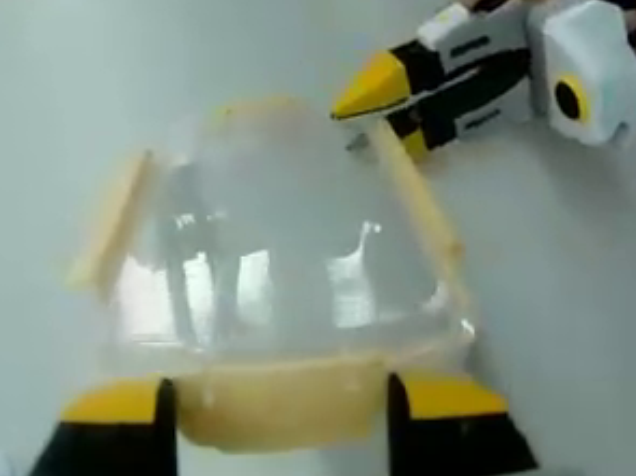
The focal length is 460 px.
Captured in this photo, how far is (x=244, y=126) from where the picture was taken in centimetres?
29.6

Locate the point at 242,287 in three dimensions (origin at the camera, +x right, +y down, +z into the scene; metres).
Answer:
(-0.040, 0.027, 0.244)

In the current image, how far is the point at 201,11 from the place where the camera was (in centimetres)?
33.5

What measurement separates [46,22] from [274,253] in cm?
30.6

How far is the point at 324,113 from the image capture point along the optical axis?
31.1 centimetres

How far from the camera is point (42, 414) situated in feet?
0.780

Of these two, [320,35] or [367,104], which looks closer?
[367,104]

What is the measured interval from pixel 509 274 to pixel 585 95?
130 millimetres

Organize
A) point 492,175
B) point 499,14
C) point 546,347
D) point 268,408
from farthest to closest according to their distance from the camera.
point 492,175, point 546,347, point 499,14, point 268,408

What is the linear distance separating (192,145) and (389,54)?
0.142 metres

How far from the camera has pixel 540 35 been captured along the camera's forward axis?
0.213m

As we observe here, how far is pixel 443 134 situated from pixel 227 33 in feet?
0.621

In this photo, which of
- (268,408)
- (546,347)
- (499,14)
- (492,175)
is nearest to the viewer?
(268,408)

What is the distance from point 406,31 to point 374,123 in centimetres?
12.8

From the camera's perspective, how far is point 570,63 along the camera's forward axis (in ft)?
0.646

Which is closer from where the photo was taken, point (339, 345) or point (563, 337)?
point (339, 345)

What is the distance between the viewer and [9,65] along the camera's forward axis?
0.310 m

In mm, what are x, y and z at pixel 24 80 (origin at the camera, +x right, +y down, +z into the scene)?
(-245, -125, 306)

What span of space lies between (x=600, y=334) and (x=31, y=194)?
1.378 ft

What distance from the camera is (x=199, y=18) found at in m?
0.332

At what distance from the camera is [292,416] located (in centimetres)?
11.5

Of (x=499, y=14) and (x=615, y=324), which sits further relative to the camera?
(x=615, y=324)

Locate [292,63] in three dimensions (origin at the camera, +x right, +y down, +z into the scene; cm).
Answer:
(-1.8, -13.1, 32.4)
